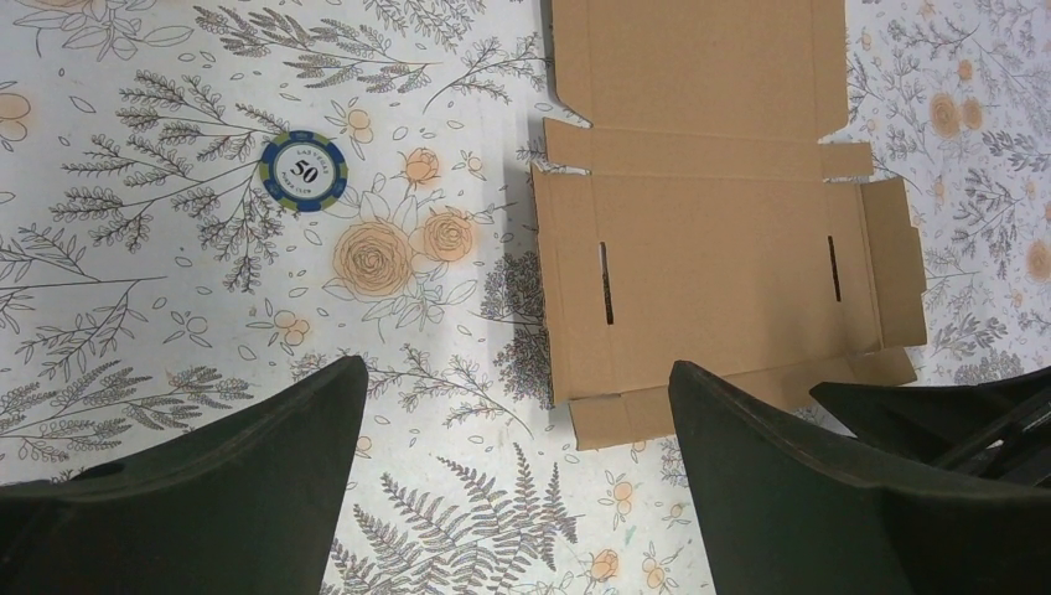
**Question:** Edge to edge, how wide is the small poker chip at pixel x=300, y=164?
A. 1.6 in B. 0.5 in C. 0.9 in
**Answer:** A

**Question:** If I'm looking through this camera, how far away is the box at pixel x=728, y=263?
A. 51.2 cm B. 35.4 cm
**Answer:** B

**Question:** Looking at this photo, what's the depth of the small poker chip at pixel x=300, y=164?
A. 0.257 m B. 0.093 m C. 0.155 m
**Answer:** A

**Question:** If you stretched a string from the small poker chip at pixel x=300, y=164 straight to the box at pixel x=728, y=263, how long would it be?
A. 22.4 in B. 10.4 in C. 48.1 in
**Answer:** B

